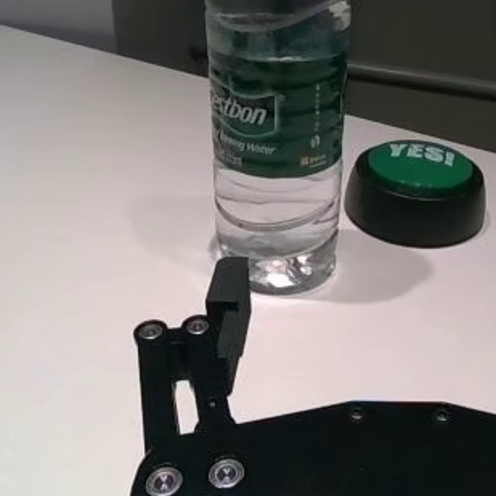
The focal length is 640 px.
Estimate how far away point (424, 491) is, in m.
0.098
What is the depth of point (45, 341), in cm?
26.2
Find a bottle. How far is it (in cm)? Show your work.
Position in the image: (281, 55)
Edge pixels: (207, 51), (347, 51)
Size in the image = 347 − 207 = 140 px
True size ≈ 5.6 cm
Depth = focal length × true size ÷ size in the image = 640 × 5.6 ÷ 140 = 25.6 cm
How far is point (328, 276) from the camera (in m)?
0.312
